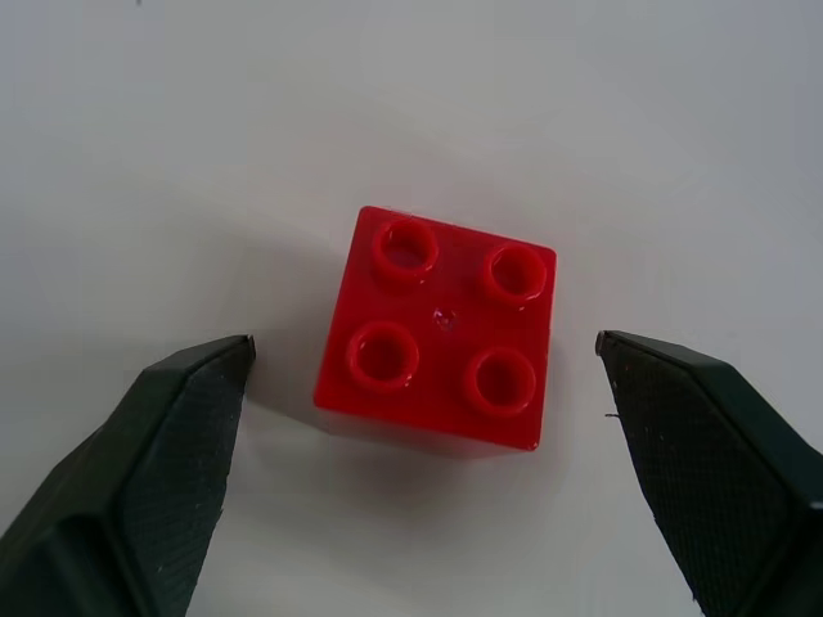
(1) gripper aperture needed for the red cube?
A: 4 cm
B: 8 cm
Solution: A
